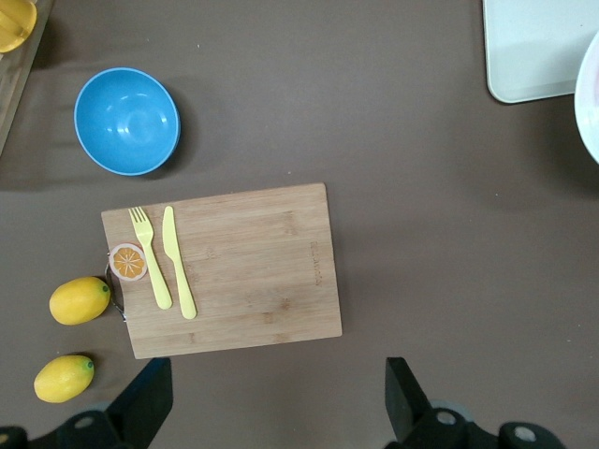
Question: Tell me how far into the scene the board at (x=226, y=269) sits, measured from the camera. Measure in cm. A rough figure will do.
Answer: 54 centimeters

Question: Which object, the spot at pixel (x=420, y=224) or the spot at pixel (x=523, y=434), has more distance to the camera?
Answer: the spot at pixel (x=420, y=224)

Question: What's the camera's distance to the spot at pixel (x=90, y=337) in cm? A rough figure will do.
Answer: 58 centimeters

Question: How far from the camera would you say the spot at pixel (x=500, y=418) is in cm? A rough figure will do.
Answer: 60 centimeters

Question: Is the spot at pixel (x=95, y=272) more distant from the camera than 100 centimeters?
Answer: no

Question: The spot at pixel (x=287, y=285) is how far from the camera in cm? A rough figure will do.
Answer: 55 centimeters

Question: How far does the camera sit from the spot at pixel (x=204, y=250) in cm? A rough figure will do.
Answer: 54 centimeters

